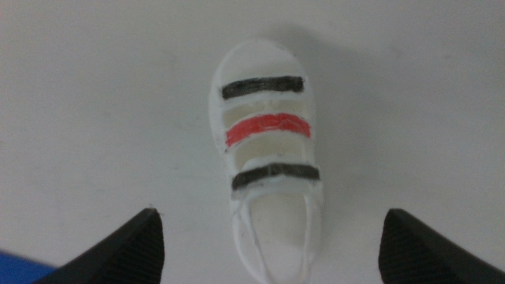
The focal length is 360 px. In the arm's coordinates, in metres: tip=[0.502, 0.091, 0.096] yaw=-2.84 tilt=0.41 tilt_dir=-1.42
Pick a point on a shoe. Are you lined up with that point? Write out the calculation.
Shoe: pixel (268, 166)
Spot straight below the gripper: (255, 213)
Gap right in the image ~ 0.005 m
Gap up in the image ~ 0.024 m
Image right, in the arm's axes = (cos(yaw), sin(yaw)) = (cos(-2.84), sin(-2.84)) = (-0.955, -0.297)
Image up, in the arm's axes = (-sin(yaw), cos(yaw)) = (0.297, -0.955)
Move = gap right * image right + gap up * image up = 0.005 * (-0.955, -0.297) + 0.024 * (0.297, -0.955) = (0.002, -0.024) m
Goal = tip + move = (0.502, 0.091) + (0.002, -0.024) = (0.504, 0.067) m
Length of the move = sqrt(0.002**2 + (-0.024)**2) = 0.024 m
Lined up (within 0.02 m)? 0.024 >= 0.02, so no
